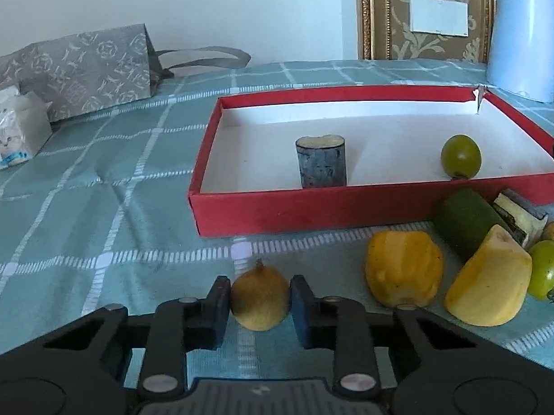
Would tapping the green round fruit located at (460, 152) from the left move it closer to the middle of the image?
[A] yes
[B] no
[B] no
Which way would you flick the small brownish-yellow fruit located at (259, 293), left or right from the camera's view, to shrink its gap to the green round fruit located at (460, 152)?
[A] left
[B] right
[B] right
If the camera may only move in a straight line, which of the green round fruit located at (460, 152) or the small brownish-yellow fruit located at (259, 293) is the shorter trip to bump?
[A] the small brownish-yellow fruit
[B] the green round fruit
[A] the small brownish-yellow fruit
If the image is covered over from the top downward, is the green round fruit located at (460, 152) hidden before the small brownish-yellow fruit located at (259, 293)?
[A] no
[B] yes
[B] yes
